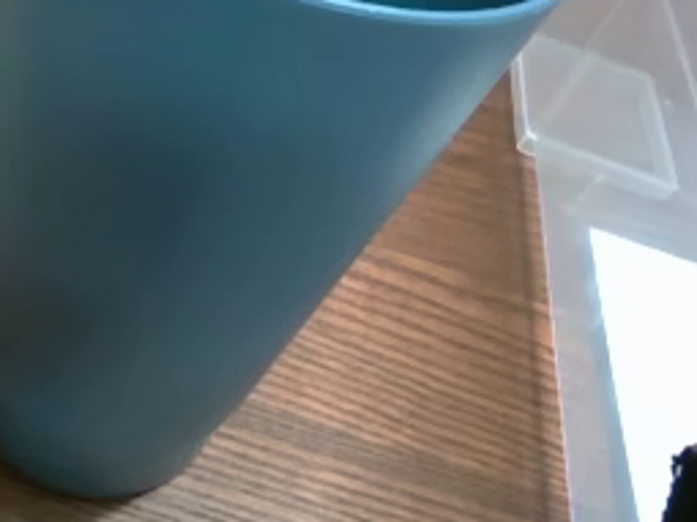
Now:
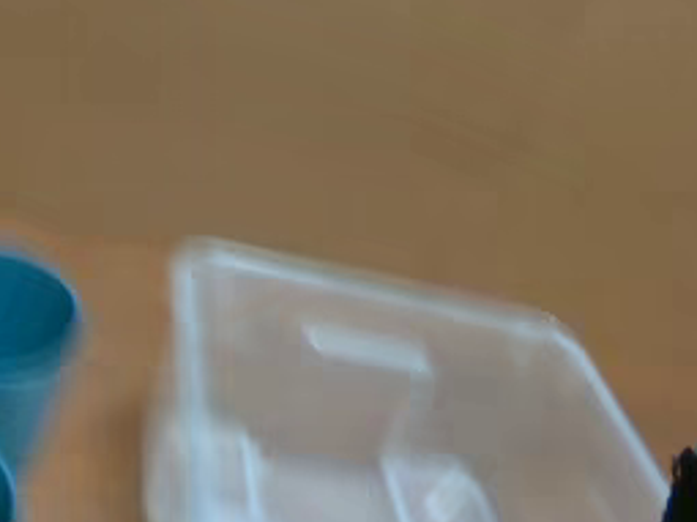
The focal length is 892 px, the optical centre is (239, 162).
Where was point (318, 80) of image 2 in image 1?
out of view
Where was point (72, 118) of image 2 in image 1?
out of view
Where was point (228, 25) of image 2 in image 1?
out of view
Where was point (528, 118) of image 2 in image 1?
out of view
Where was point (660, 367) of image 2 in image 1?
out of view
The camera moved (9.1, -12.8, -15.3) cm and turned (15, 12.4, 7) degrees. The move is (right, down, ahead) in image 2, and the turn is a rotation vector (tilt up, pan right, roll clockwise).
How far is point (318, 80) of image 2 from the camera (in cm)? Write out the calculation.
Same point in image 1: out of view, so can't triangulate
Estimated depth ≈ 71.1 cm
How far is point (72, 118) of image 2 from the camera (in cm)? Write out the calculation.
Same point in image 1: out of view, so can't triangulate
Estimated depth ≈ 71.2 cm
